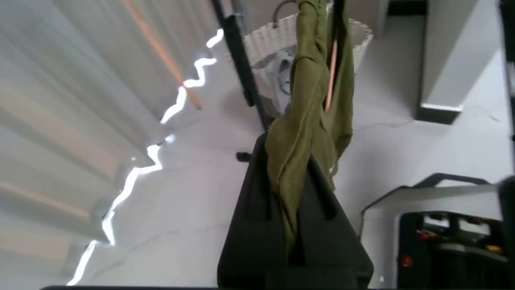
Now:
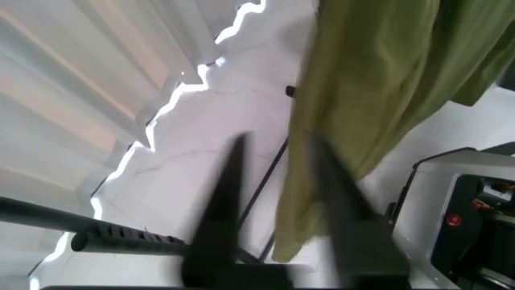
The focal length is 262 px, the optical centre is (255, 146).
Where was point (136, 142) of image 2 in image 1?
[93, 240]
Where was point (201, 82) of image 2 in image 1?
[153, 163]
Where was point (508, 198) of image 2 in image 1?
[447, 225]
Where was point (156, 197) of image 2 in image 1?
out of view
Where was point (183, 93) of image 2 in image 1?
[138, 176]
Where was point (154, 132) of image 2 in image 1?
[113, 224]
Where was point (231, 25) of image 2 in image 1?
[174, 103]
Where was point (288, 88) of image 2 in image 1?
[238, 154]
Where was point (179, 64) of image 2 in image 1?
[127, 152]
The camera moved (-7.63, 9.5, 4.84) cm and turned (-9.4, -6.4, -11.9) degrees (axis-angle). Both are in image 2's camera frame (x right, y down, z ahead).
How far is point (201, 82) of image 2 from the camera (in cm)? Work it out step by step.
Same point in image 1: (153, 163)
Lens distortion: small
Corrected for the turn = (153, 163) rotated by (9.4, 6.4, 11.9) degrees = (188, 102)
Shift in y = 102 - 82 = 20 px
Pixels from centre = 102 - 146 = -44 px
Depth = (focal length × move down - pixels from centre × move ahead) / shift = (262 × 9.5 - (-44) × 4.84) / 20 = (2489 - (-212.96)) / 20 = 2701.96 / 20 = 135.1 cm
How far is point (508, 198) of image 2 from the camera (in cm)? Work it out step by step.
Same point in image 1: (447, 225)
Lens distortion: small
Corrected for the turn = (447, 225) rotated by (9.4, 6.4, 11.9) degrees = (467, 227)
Shift in x = 467 - 508 = -41 px
Pixels from centre = 467 - 255 = 212 px
Depth = (focal length × move right - pixels from centre × move ahead) / shift = (262 × (-7.63) - 212 × 4.84) / (-41) = (-1999.06 - 1026.08) / (-41) = -3025.14 / (-41) = 73.8 cm
